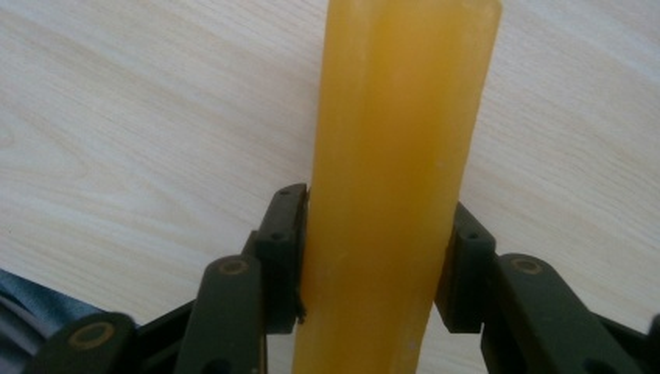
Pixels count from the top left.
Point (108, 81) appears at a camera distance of 5 in.
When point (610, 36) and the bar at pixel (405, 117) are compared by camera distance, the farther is point (610, 36).
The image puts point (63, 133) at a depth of 5 in.
